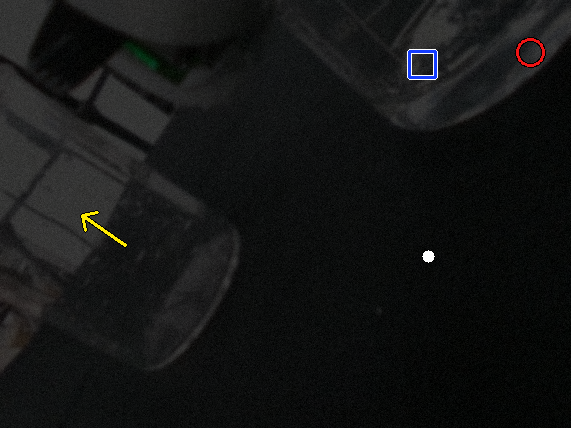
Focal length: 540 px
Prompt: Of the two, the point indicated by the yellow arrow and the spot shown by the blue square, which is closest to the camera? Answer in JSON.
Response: {"estimate": "spot shown by the blue square"}

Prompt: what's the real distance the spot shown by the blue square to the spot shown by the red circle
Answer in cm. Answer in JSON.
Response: {"estimate_cm": 2.3}

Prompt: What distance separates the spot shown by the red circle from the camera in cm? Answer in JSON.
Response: {"estimate_cm": 12.3}

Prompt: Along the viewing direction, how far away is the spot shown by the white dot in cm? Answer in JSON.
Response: {"estimate_cm": 11.7}

